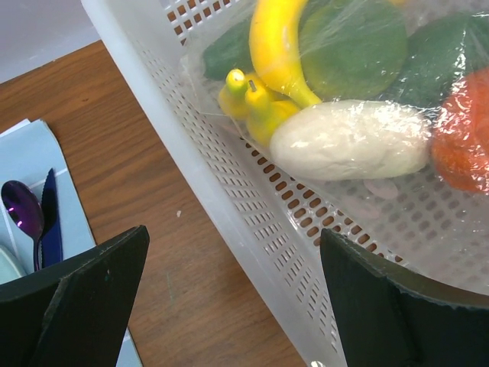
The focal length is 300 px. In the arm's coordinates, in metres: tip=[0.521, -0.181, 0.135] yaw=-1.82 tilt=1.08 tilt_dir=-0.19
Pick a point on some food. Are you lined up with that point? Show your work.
Food: at (344, 139)
Going straight down, the gripper lands at: (251, 244)
Error right in the picture: about 0.063 m
Error up in the picture: about 0.058 m
Picture right, in the arm's axes = (cos(yaw), sin(yaw)) = (cos(-1.82), sin(-1.82)) = (-0.247, -0.969)
Picture up, in the arm's axes = (-sin(yaw), cos(yaw)) = (0.969, -0.247)
Move = error right * picture right + error up * picture up = 0.063 * (-0.247, -0.969) + 0.058 * (0.969, -0.247) = (0.041, -0.075) m
Goal = tip + move = (0.521, -0.181) + (0.041, -0.075) = (0.562, -0.256) m
Length of the move = sqrt(0.041^2 + (-0.075)^2) = 0.085 m
Lined up (within 0.02 m)? 0.085 >= 0.02, so no
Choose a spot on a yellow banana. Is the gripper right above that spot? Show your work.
Yellow banana: at (273, 30)
Going straight down, the gripper lands at: (251, 244)
Error right in the picture: about 0.022 m
Error up in the picture: about 0.139 m
Picture right, in the arm's axes = (cos(yaw), sin(yaw)) = (cos(-1.82), sin(-1.82)) = (-0.247, -0.969)
Picture up, in the arm's axes = (-sin(yaw), cos(yaw)) = (0.969, -0.247)
Move = error right * picture right + error up * picture up = 0.022 * (-0.247, -0.969) + 0.139 * (0.969, -0.247) = (0.129, -0.056) m
Goal = tip + move = (0.521, -0.181) + (0.129, -0.056) = (0.650, -0.237) m
Length of the move = sqrt(0.129^2 + (-0.056)^2) = 0.141 m
Lined up (within 0.02 m)? 0.141 >= 0.02, so no
